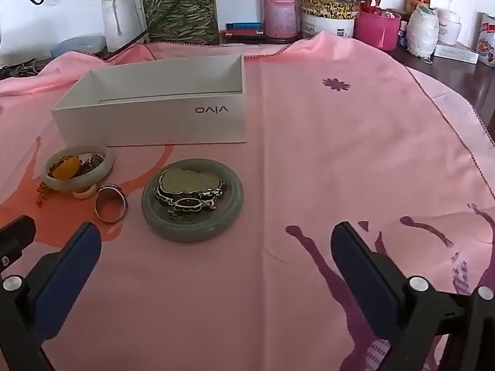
Operator: Real-world size check: is the white vivo box seen at (x=175, y=101) or the green dish seen at (x=211, y=224) larger?
Robot: the white vivo box
Operator: Looking from the green dish seen at (x=211, y=224) in the image, is the white vivo box seen at (x=175, y=101) up or down?
Robot: up
